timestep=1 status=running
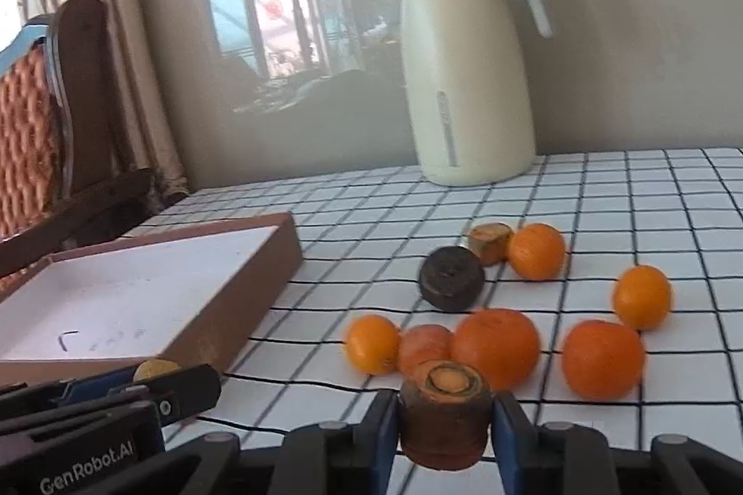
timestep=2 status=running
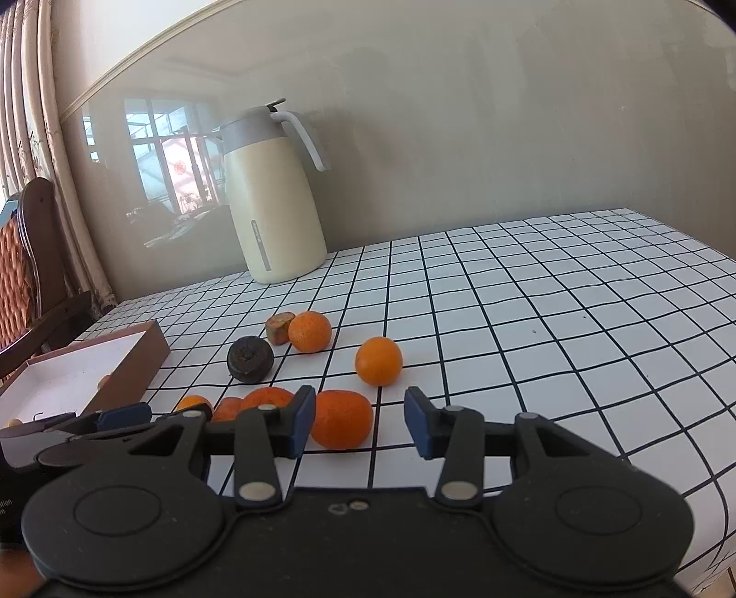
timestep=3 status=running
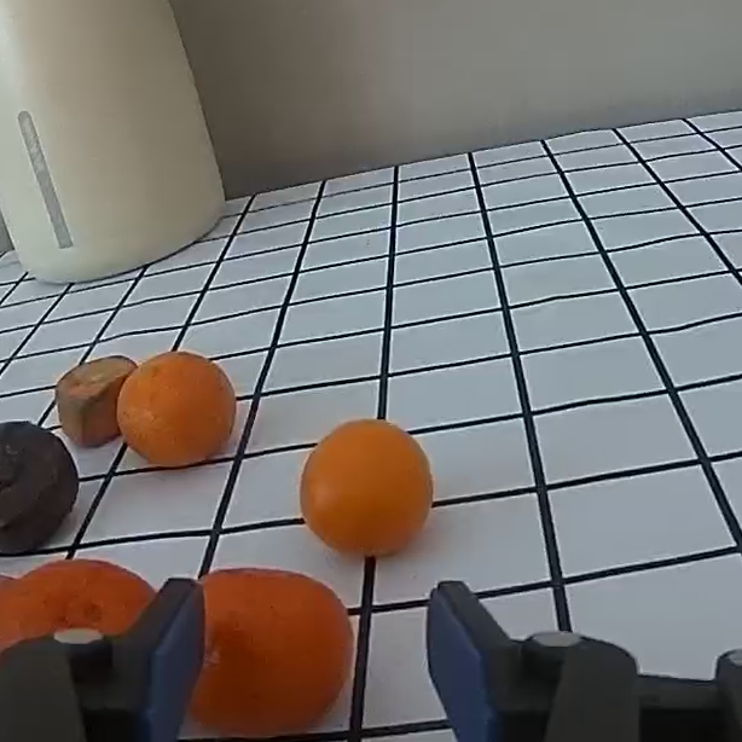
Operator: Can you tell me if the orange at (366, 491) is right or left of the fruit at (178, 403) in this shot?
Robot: Right
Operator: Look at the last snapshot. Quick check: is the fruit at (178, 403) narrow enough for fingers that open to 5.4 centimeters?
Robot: Yep
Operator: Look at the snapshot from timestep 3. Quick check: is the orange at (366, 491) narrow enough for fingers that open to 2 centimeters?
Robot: Nope
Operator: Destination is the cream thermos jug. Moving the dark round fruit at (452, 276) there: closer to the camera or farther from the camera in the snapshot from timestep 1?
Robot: Farther
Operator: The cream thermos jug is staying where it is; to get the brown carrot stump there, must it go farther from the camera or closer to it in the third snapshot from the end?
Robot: Farther
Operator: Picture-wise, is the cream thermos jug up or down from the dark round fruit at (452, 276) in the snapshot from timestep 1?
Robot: Up
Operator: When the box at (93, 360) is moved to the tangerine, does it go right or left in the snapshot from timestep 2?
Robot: Right
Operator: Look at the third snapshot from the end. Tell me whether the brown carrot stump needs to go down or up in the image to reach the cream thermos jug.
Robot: Up
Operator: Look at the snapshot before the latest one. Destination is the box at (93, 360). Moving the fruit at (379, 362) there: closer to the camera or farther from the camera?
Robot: Farther
